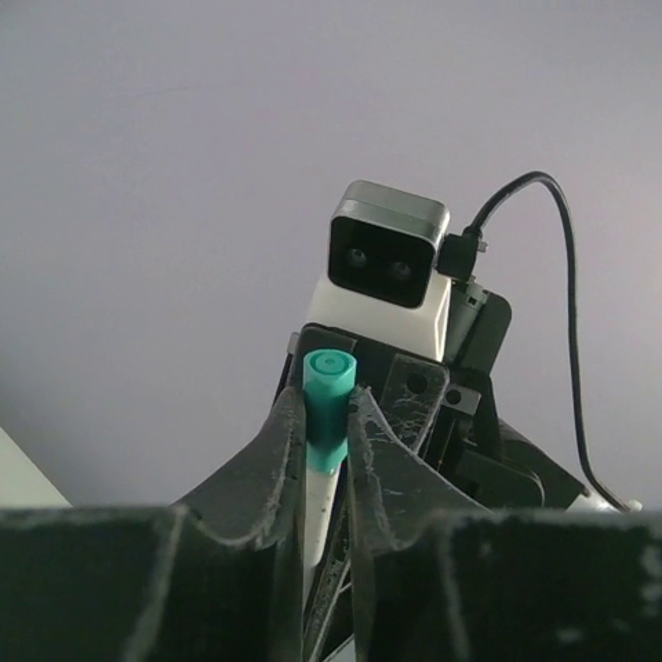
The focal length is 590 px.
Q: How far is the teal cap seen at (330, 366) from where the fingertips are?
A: Around 0.02 metres.
